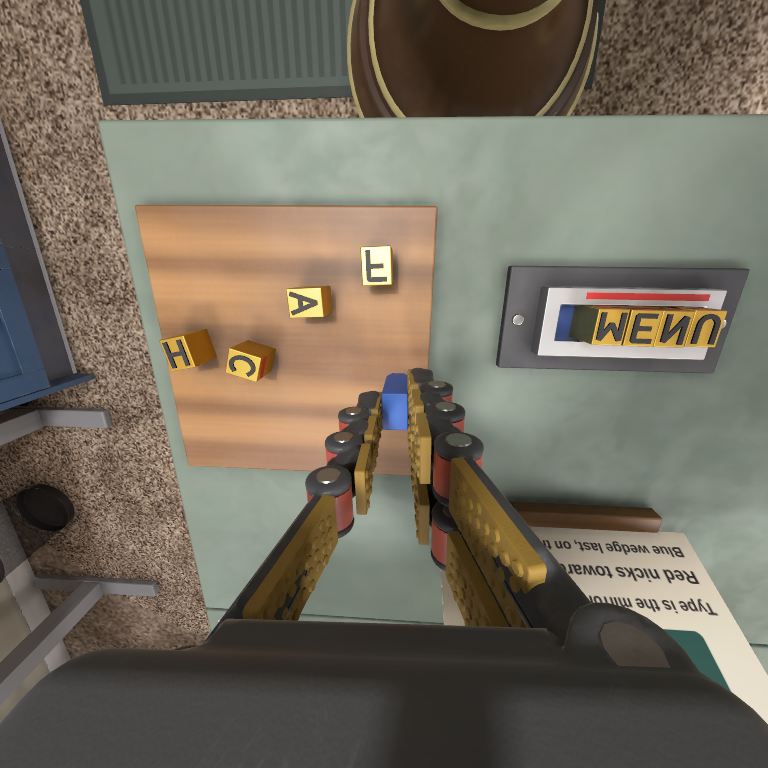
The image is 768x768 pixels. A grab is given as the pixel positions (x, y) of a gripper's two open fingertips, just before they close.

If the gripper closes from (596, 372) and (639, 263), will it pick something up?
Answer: Yes

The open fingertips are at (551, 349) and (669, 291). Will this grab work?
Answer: No

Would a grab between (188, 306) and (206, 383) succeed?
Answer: Yes

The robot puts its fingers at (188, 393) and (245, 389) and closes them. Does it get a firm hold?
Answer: No

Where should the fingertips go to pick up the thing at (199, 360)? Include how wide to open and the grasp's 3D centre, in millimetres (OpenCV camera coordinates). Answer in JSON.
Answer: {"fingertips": [[162, 355], [230, 337]], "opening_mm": 55, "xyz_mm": [-136, -27, 239]}

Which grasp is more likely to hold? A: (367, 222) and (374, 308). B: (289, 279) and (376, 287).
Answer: A

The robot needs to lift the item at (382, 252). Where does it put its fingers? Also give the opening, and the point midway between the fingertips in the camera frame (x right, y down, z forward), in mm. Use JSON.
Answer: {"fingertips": [[347, 267], [409, 265]], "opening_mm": 40, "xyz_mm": [-3, -76, 214]}

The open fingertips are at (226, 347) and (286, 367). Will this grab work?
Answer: Yes

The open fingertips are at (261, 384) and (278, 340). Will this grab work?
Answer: Yes

